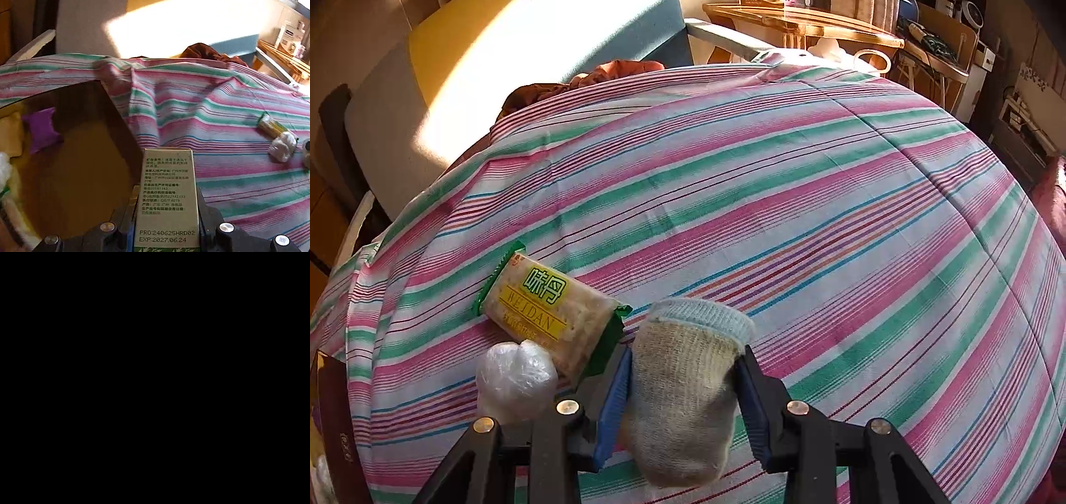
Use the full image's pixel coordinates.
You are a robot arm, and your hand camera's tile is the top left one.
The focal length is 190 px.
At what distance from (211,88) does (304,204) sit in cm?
32.3

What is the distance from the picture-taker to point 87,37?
33.79 inches

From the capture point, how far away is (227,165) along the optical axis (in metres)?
0.269

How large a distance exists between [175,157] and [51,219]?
6.96 inches

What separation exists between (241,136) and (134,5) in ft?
2.701

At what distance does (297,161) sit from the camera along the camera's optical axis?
302 millimetres

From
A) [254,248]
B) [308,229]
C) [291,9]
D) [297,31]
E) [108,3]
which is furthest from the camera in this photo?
[291,9]

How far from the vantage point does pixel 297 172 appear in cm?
27.9

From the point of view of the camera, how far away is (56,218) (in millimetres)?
180

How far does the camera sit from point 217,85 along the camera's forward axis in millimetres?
435

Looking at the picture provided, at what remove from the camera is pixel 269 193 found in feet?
0.779

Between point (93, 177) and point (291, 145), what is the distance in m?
0.344

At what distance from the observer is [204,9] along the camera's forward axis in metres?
0.824

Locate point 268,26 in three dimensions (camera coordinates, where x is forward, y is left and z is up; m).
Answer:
(1.101, -0.853, 0.795)

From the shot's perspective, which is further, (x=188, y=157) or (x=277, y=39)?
(x=277, y=39)

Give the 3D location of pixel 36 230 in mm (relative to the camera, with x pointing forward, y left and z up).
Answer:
(163, 143, -118)

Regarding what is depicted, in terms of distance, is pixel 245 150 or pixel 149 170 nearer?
pixel 149 170

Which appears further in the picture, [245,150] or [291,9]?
[291,9]

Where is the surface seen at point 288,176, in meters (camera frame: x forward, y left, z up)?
(0.269, -0.242, -0.087)

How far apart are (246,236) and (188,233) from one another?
27mm

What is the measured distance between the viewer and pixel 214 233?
70 millimetres

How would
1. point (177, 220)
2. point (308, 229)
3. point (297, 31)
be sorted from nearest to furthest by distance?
point (177, 220)
point (308, 229)
point (297, 31)

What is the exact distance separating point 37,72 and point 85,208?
0.398m
